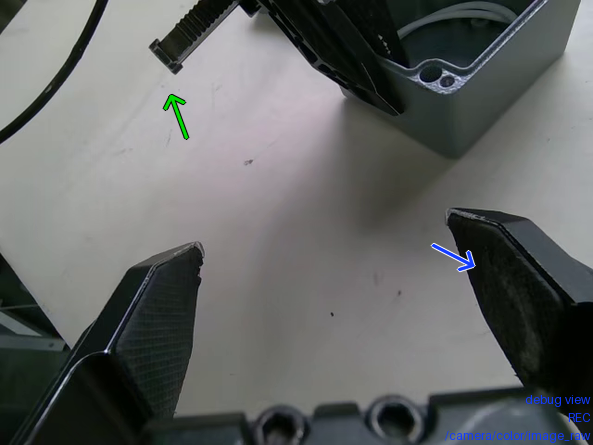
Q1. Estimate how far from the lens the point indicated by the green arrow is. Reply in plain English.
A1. It's roughly 26.5 cm from the lens.

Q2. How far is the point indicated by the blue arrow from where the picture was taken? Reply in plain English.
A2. About 9.2 cm from the camera.

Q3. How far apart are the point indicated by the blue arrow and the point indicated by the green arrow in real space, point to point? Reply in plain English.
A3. Somewhere around 24.2 cm.

